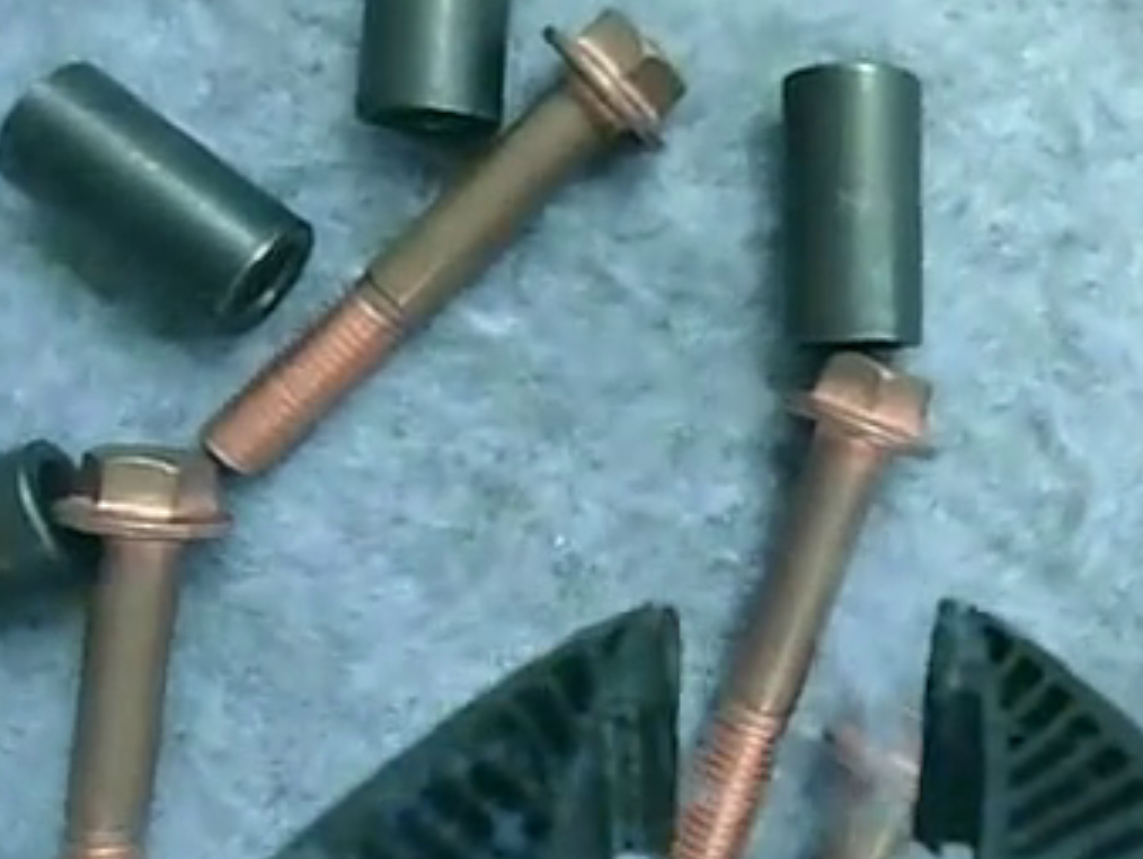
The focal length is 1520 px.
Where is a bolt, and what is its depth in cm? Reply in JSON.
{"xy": [613, 96], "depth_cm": 18.1}
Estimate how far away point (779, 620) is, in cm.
18.7
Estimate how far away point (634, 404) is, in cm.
19.6
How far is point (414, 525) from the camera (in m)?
0.19
